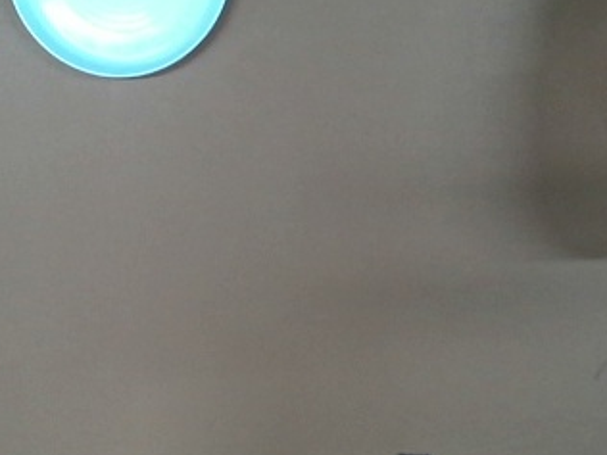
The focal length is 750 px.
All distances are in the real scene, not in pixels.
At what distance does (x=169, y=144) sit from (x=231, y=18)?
0.387 ft

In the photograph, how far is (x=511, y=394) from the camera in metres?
0.694

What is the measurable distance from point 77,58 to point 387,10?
0.259 meters

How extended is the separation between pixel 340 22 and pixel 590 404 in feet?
1.336

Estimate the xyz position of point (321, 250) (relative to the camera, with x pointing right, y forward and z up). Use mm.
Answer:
(14, 657, -20)

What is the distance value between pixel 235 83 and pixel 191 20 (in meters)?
0.064

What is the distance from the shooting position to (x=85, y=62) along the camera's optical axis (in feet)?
1.961

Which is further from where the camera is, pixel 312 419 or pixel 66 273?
pixel 312 419

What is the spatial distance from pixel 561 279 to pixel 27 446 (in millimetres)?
505

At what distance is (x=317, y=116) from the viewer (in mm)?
634

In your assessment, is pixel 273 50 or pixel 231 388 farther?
pixel 231 388

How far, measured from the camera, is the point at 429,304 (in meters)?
0.673

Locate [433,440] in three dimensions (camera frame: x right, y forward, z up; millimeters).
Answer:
(116, 698, -194)

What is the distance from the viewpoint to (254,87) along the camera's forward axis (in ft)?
2.053

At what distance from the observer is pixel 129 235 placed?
641 millimetres

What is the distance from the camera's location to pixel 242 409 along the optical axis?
67.9 centimetres

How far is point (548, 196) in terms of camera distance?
0.662 m

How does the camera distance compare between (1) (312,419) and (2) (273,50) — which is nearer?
(2) (273,50)

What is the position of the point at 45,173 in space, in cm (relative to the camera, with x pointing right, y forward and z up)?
(-22.4, 62.6, 4.7)

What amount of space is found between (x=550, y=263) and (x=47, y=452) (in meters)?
0.485

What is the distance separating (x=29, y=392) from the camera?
661 millimetres
